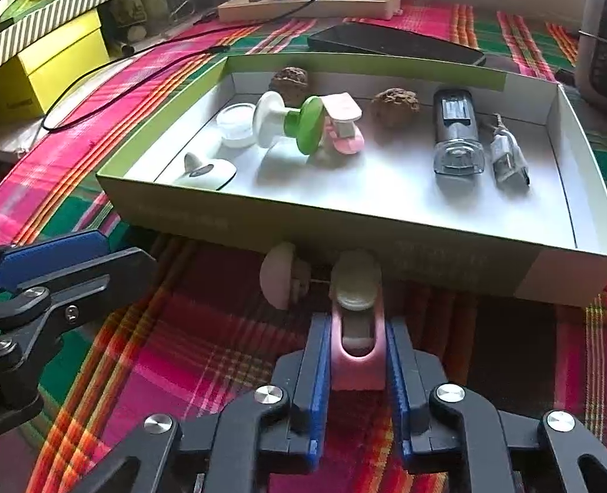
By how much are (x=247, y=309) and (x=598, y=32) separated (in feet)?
1.00

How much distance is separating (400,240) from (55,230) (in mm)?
223

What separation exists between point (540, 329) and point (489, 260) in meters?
0.04

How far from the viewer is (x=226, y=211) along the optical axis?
145 mm

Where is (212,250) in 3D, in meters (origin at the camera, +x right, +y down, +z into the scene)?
(-0.044, 0.002, 0.173)

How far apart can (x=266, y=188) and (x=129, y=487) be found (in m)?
0.16

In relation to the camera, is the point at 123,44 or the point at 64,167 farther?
the point at 123,44

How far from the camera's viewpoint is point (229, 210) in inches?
5.66

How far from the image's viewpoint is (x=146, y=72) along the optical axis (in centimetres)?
35.9

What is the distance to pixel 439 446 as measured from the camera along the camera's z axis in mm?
65

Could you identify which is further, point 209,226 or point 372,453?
point 209,226

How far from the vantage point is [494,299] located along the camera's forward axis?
13.2 centimetres

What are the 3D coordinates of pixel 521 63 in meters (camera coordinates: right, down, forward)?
(0.206, -0.179, 0.271)

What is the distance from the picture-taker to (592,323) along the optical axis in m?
0.12

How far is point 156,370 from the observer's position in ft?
0.45

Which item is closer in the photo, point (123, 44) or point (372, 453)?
point (372, 453)

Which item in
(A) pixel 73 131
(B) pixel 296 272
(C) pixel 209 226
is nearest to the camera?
(B) pixel 296 272

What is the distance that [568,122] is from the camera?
0.512 ft

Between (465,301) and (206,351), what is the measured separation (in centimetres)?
10.6

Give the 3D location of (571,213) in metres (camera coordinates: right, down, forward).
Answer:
(0.135, -0.016, 0.147)

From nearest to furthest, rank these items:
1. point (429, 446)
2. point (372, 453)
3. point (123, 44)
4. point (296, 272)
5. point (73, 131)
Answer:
point (429, 446)
point (372, 453)
point (296, 272)
point (73, 131)
point (123, 44)

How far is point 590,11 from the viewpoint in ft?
0.55

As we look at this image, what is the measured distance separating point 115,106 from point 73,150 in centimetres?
7.0
